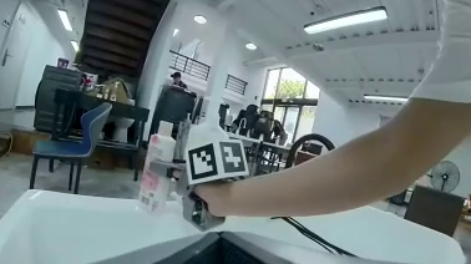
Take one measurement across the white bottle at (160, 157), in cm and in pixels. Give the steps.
Real size ~ 21.5 cm
Endpoints: (151, 212), (166, 122)
Size in pixels = sqrt((166 - 151)**2 + (212 - 122)**2) = 91 px
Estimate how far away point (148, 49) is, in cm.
351.8
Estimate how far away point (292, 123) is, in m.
5.465
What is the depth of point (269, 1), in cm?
242.0
